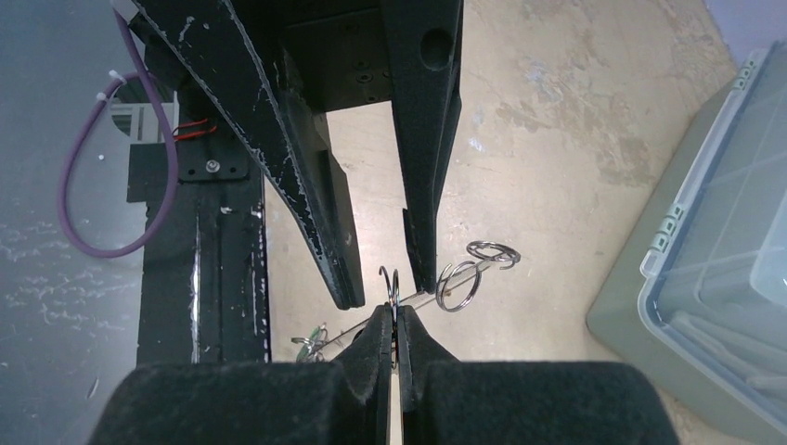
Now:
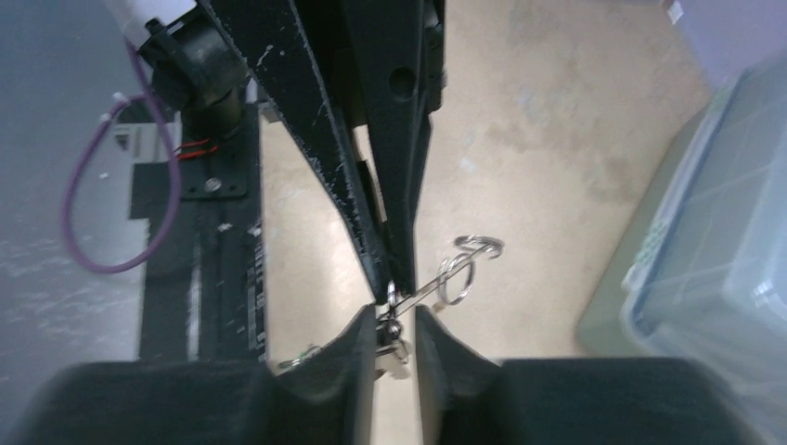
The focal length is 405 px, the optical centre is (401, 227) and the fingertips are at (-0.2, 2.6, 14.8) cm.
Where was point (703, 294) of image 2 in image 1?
[724, 283]
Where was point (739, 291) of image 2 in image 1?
[763, 282]
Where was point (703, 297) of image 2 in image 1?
[724, 286]
